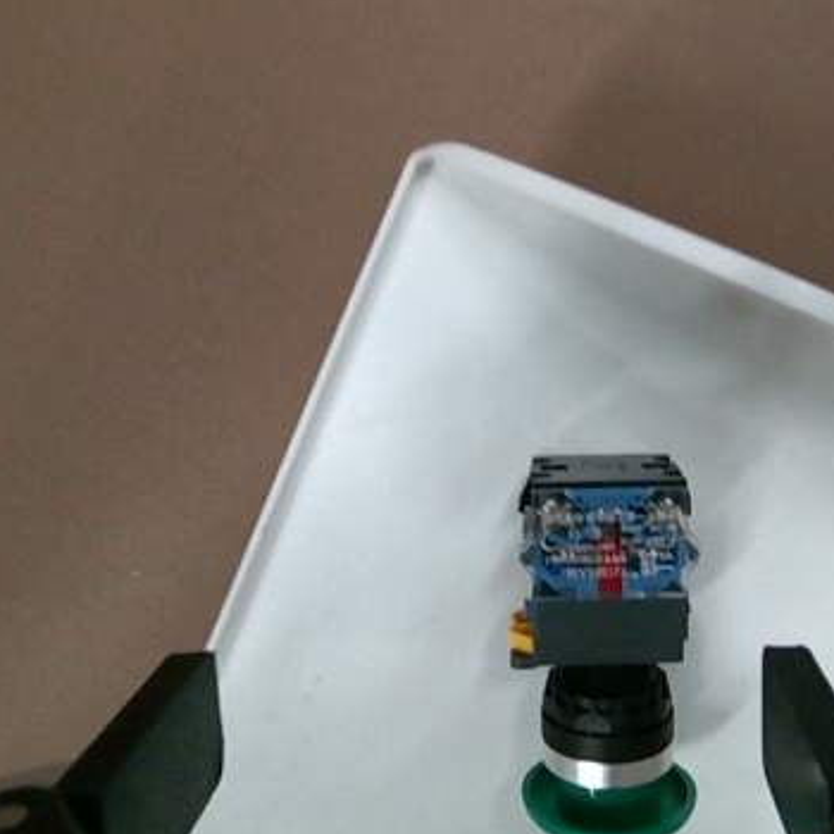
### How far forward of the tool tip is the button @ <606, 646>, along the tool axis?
1.3 in

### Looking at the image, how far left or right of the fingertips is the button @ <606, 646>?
0.9 in right

